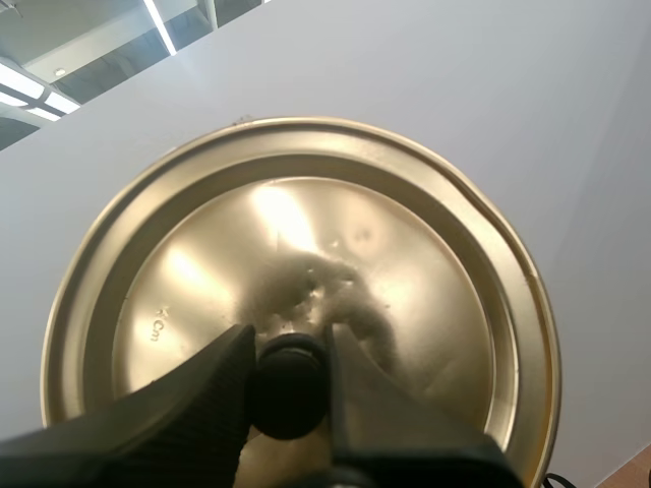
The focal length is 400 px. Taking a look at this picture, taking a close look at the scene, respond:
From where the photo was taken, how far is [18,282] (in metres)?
0.360

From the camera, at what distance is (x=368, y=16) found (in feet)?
1.335

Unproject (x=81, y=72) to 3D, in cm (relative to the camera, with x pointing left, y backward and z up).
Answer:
(23.0, -35.9, 15.6)

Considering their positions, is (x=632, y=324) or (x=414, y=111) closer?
(x=414, y=111)

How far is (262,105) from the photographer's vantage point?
15.55 inches

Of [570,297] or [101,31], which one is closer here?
[101,31]

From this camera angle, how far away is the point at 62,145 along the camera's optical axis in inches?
13.92

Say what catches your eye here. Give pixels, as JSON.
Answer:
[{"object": "gold lid", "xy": [306, 255]}]

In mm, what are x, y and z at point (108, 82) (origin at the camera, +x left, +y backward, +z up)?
(208, -362, 148)

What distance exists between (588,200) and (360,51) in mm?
355

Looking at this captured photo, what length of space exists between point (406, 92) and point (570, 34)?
8.89 inches

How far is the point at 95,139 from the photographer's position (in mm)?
358

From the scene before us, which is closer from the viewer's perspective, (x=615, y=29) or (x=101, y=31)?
(x=101, y=31)

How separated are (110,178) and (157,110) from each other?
0.078 m

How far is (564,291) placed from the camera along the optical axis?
52.8cm

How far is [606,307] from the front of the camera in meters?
0.548

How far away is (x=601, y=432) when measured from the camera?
0.580 m

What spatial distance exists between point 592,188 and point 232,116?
46.0 cm
